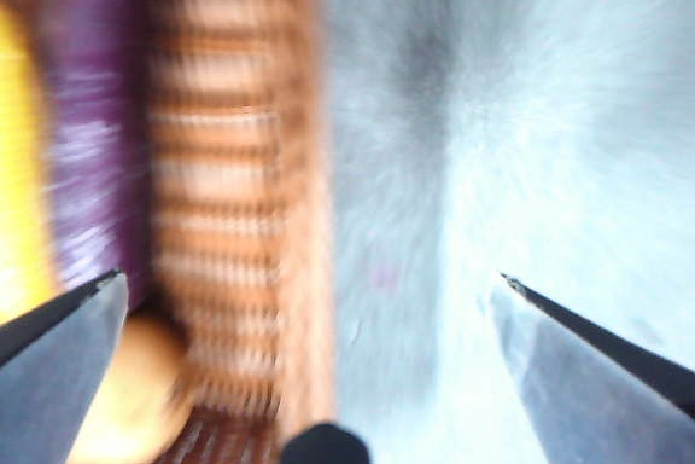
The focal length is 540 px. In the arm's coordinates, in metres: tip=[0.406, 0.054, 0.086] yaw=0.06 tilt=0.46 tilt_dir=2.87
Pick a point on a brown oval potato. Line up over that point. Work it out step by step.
Brown oval potato: at (144, 399)
Going straight down, the gripper lands at: (403, 208)
Gap right in the image ≈ 0.014 m, after correcting for the viewing angle (in raw pixels, the point is left of the landing spot)
Gap up in the image ≈ 0.019 m, after correcting for the viewing angle (in raw pixels, the point is below the landing spot)
Image right, in the arm's axes = (cos(yaw), sin(yaw)) = (cos(0.06), sin(0.06)) = (0.998, 0.060)
Image up, in the arm's axes = (-sin(yaw), cos(yaw)) = (-0.060, 0.998)
Move = gap right × image right + gap up × image up = 0.014 × (0.998, 0.060) + 0.019 × (-0.060, 0.998) = (0.013, 0.020) m
New position = tip + move = (0.406, 0.054) + (0.013, 0.020) = (0.419, 0.074) m
Length of the move = √(0.013² + 0.020²) = 0.024 m
Lined up before the move (within 0.02 m)? 0.024 ≥ 0.02, so no
